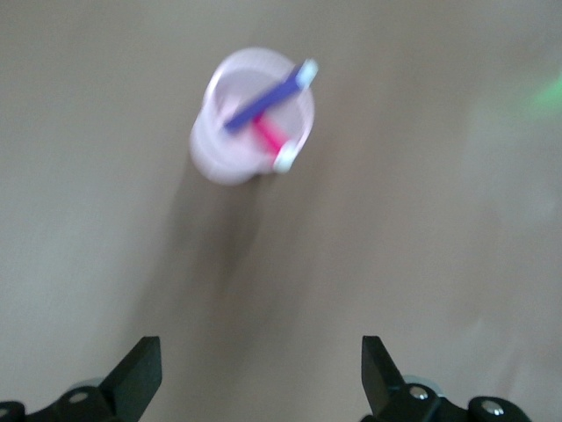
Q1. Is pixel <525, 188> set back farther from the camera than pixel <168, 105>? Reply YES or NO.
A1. YES

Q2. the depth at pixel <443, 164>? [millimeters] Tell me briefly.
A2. Pixel <443, 164> sits about 449 mm away.

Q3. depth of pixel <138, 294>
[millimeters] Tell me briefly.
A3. Roughly 319 mm.

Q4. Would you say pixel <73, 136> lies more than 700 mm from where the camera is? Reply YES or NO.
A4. NO

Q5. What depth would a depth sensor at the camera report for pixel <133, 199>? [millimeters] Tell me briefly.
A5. I'd say 320 mm.

